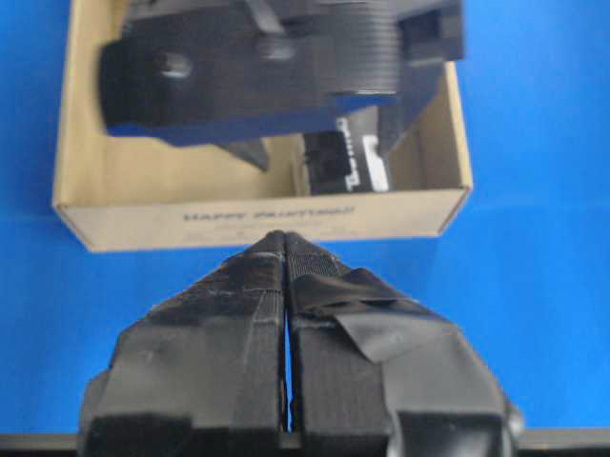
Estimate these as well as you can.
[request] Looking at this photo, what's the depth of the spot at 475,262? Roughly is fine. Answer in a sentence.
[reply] The spot at 475,262 lies at roughly 338 mm from the camera.
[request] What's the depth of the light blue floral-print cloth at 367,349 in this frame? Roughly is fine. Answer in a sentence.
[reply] I don't see any light blue floral-print cloth in this image.
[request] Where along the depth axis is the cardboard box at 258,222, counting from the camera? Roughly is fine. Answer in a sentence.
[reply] The cardboard box at 258,222 appears at a camera distance of 312 mm.
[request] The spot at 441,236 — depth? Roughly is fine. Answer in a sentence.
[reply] The spot at 441,236 lies at roughly 344 mm from the camera.
